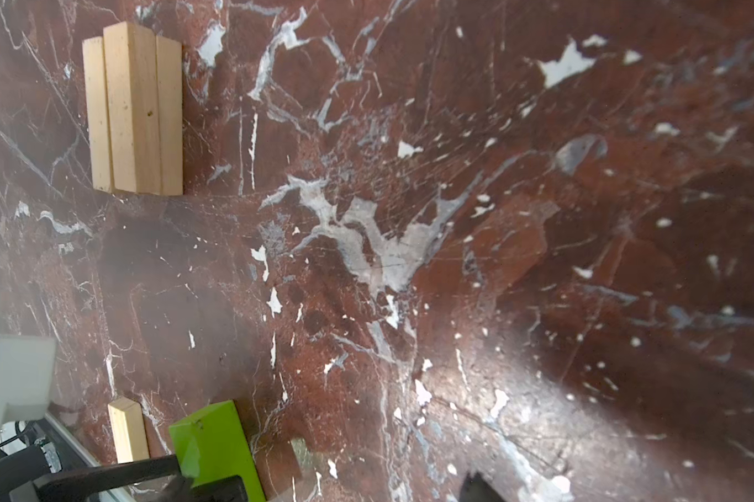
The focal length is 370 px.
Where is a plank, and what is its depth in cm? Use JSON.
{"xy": [128, 40], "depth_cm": 17.9}
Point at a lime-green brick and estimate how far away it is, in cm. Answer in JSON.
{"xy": [212, 452], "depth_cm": 21.4}
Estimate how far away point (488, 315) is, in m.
0.13
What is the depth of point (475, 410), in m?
0.14
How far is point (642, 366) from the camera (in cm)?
10.5
